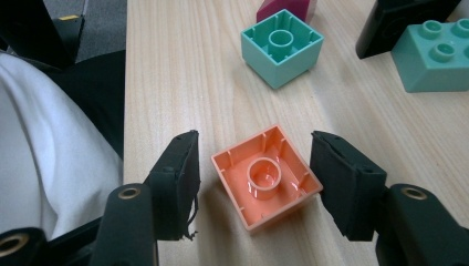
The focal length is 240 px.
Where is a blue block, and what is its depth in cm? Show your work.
Position in the image: (280, 41)
Endpoints: (250, 66), (311, 27)
Size in the image = √((311 − 250)² + (66 − 27)²) = 72 px
Real size ≈ 3.8 cm
Depth = focal length × real size / size in the image = 240 × 3.8 / 72 = 12.7 cm
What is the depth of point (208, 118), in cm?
13.2
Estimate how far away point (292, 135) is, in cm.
12.3
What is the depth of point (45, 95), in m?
0.186
